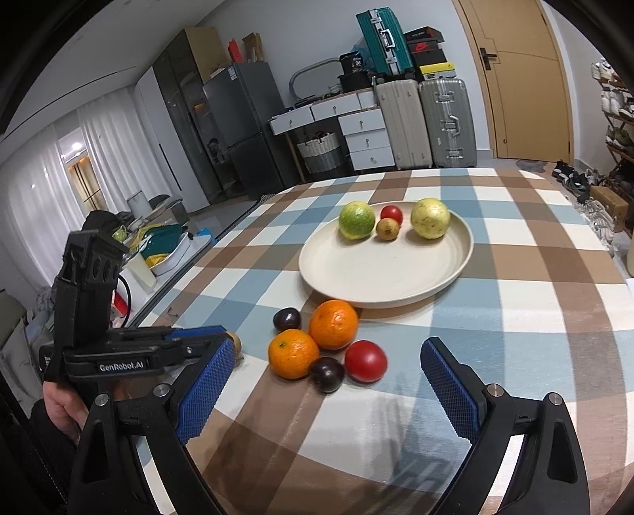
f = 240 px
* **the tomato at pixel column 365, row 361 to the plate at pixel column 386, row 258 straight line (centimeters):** 14.6
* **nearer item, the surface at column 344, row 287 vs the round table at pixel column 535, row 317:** round table at pixel column 535, row 317
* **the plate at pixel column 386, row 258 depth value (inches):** 10.7
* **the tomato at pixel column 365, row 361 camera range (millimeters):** 156
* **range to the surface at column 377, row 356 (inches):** 6.2
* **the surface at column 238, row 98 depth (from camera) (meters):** 1.659
